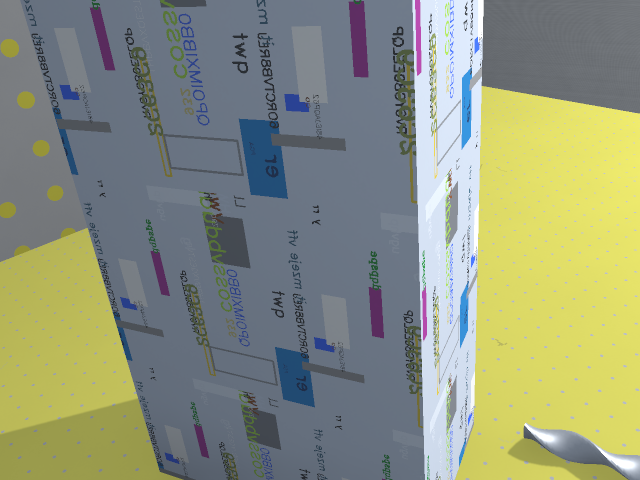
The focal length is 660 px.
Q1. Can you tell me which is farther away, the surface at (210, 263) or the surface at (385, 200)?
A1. surface at (210, 263)

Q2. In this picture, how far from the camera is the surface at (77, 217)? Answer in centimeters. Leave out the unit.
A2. 45.2

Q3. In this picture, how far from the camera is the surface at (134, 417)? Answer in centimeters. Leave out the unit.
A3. 26.0

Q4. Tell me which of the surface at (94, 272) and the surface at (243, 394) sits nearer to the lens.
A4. surface at (243, 394)

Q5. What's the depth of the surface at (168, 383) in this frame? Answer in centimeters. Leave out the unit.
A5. 20.6

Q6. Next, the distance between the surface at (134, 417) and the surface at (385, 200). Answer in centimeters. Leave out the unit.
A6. 16.7

